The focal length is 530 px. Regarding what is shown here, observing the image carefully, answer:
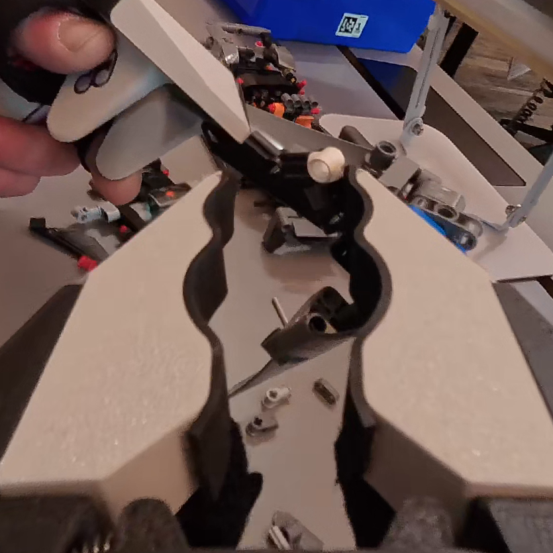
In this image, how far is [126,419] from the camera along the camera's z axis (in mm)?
72

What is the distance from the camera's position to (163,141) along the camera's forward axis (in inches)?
8.18

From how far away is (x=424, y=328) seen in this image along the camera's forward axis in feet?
0.278

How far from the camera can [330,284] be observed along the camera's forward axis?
36.5 centimetres

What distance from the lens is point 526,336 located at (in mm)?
84

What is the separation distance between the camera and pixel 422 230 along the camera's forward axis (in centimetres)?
10.8

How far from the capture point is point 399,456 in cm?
7.1
